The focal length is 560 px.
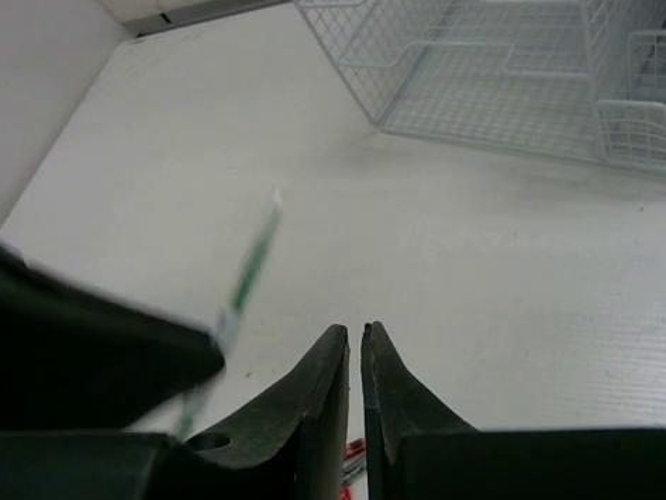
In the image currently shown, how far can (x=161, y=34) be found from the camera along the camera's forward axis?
0.902 metres

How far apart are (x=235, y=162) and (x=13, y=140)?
0.420 m

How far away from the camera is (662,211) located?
357mm

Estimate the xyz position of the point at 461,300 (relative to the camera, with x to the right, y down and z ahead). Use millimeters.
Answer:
(93, 37, 398)

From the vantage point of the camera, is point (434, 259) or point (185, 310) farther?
point (185, 310)

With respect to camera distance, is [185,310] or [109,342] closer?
[109,342]

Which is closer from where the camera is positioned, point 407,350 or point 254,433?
point 254,433

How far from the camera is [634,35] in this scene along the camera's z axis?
0.364 metres

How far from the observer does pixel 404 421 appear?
8.0 cm

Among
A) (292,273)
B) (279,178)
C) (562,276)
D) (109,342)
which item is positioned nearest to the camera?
(109,342)

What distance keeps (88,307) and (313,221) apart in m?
0.335

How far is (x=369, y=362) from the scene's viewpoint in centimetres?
11.2

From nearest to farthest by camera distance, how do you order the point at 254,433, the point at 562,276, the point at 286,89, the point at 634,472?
1. the point at 634,472
2. the point at 254,433
3. the point at 562,276
4. the point at 286,89

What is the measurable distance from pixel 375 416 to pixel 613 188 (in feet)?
1.190

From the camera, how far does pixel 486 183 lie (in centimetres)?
44.2

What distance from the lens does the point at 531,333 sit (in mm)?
359

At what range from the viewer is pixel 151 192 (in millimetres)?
674

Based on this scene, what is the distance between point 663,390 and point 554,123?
0.230m

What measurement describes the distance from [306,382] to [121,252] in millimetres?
583

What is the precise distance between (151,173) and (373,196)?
0.328 meters

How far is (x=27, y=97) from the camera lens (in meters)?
0.852

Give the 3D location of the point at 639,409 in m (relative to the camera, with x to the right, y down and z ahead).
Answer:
(0.176, 0.092, 0.304)

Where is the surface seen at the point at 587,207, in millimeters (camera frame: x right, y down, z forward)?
(183, -30, 387)
